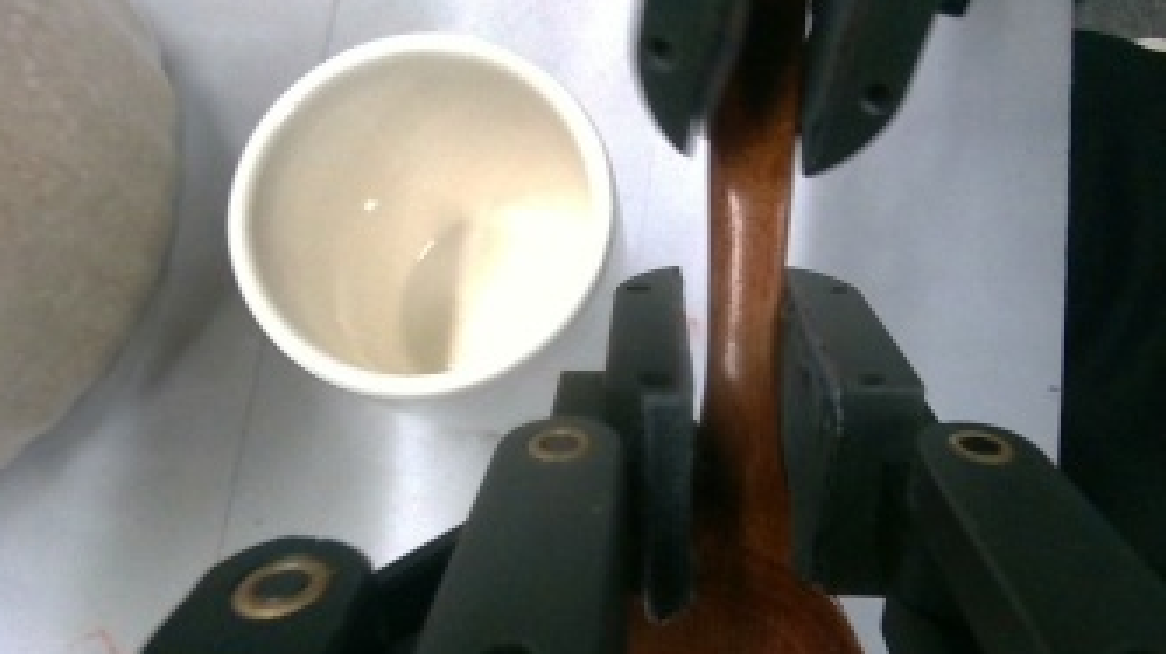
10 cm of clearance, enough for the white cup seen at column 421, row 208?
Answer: Yes
